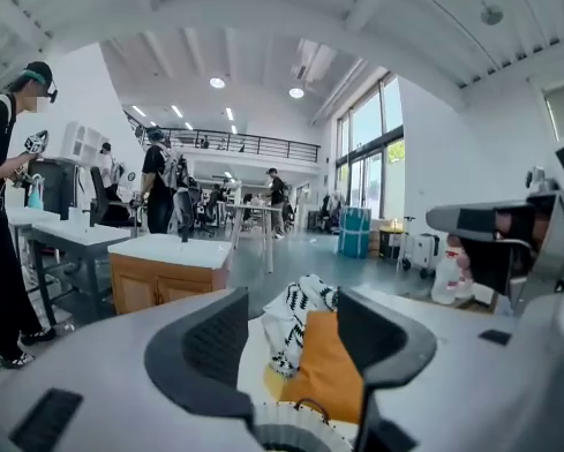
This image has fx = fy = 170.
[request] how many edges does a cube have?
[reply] a cube has 12 edges.
[request] What is the distance between the camera and point x=396, y=195?
[reply] 11.6 feet
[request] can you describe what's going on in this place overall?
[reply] it's a big, bright indoor workspace with high white ceilings, tall windows and a railed upper level. several people are standing around among tables and equipment. in the foreground, dark gripper jaws are positioned over some fabric-like items.
[request] For the log: distance between the garment at x=300, y=311 and point x=369, y=172?
[reply] 15.2 feet
[request] Range to point x=212, y=62?
[reply] 13.2 feet
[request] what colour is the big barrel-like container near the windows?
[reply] it's teal, a sort of blue-green.
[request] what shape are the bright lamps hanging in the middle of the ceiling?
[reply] they look round.
[request] Looking at this photo, would you say point x=276, y=74 is nearer to the camera than the garment at x=300, y=311? True or false?
[reply] false
